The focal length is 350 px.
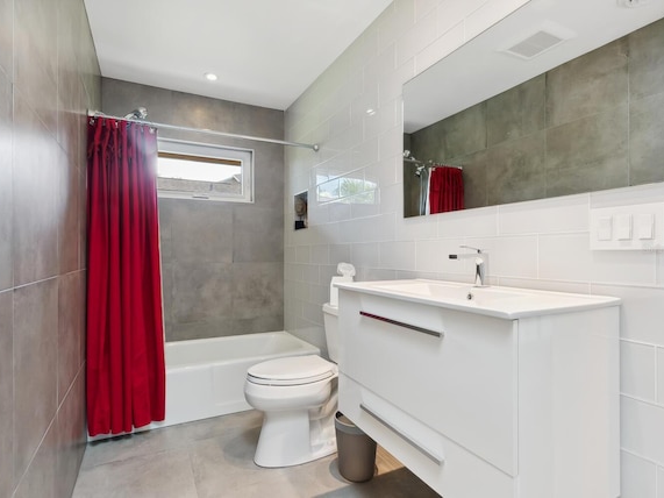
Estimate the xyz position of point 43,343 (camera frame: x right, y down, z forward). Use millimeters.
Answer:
(-946, 310, 1120)

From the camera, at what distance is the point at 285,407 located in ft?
5.88

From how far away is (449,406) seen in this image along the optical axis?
0.97 meters

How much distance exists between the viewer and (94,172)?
6.58 feet

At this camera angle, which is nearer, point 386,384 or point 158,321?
point 386,384

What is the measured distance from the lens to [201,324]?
9.72 feet

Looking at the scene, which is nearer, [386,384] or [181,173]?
[386,384]

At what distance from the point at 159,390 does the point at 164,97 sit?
2237 mm

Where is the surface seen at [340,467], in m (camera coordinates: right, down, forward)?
(0.04, 1.08, 1.77)

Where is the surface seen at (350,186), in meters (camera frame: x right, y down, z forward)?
(0.12, -0.40, 2.30)

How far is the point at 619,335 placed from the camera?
1.05m

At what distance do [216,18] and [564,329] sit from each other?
2.25 m

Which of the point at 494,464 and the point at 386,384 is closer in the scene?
the point at 494,464

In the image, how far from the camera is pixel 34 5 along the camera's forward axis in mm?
1042

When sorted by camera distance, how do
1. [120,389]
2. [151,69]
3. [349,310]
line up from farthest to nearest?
[151,69] > [120,389] > [349,310]

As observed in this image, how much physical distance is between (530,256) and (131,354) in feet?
7.14

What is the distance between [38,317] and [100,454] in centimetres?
130

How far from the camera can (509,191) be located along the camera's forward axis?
136cm

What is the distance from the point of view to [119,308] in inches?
80.6

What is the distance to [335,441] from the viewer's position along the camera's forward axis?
79.1 inches

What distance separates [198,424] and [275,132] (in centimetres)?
247

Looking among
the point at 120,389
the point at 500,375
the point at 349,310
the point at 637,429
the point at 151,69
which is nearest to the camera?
the point at 500,375

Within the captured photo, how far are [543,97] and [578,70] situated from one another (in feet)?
0.39
